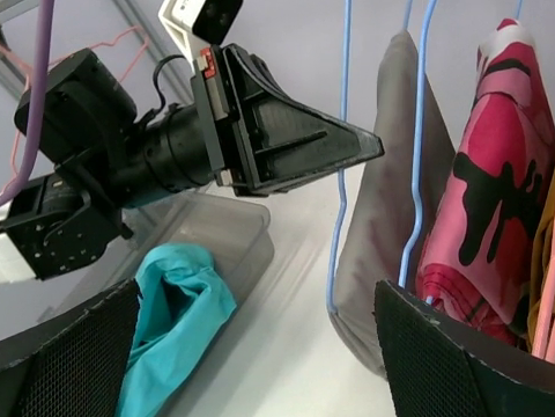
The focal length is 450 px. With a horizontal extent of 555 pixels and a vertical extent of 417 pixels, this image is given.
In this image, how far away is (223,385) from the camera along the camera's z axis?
625mm

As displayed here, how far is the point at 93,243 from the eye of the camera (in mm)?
336

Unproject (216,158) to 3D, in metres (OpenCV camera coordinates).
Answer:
(-0.039, -0.032, 0.293)

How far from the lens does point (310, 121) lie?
0.297 m

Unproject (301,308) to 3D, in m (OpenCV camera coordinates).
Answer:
(0.035, 0.147, 0.661)

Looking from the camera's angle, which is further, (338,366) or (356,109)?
(356,109)

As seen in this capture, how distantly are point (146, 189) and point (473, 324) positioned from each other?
25.8 centimetres

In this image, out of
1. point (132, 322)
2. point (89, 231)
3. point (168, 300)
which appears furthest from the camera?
point (168, 300)

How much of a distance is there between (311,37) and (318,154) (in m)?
0.519

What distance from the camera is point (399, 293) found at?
4.97 inches

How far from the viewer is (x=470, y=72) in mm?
653

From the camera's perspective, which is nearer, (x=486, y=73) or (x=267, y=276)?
(x=486, y=73)

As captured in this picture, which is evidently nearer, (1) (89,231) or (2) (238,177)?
(2) (238,177)

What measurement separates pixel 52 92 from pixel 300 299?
1.566 feet

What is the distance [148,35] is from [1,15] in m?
0.426

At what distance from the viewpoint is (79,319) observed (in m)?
0.102

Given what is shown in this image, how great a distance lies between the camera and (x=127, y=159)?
325 millimetres

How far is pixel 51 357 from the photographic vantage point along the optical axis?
8.4 cm

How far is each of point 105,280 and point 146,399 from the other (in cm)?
38.1

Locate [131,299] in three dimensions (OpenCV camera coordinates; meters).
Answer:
(-0.044, 0.027, 0.134)

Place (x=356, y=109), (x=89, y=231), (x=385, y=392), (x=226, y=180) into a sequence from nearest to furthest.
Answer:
1. (x=226, y=180)
2. (x=89, y=231)
3. (x=385, y=392)
4. (x=356, y=109)

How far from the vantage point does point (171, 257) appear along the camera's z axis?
583 millimetres

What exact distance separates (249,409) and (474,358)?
0.555 meters
